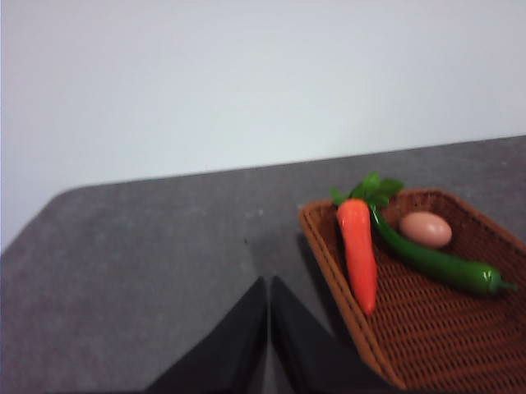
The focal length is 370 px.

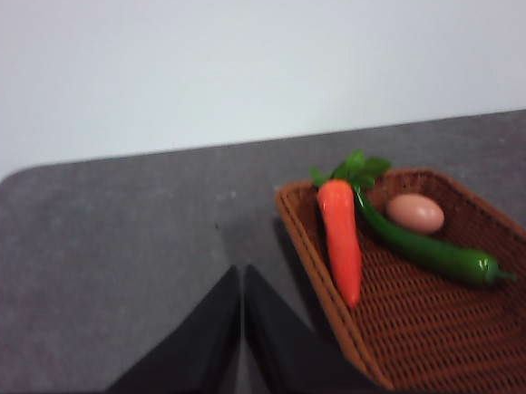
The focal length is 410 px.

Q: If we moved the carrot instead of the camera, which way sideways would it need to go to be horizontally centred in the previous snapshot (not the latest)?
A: Left
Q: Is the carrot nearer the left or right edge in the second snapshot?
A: Right
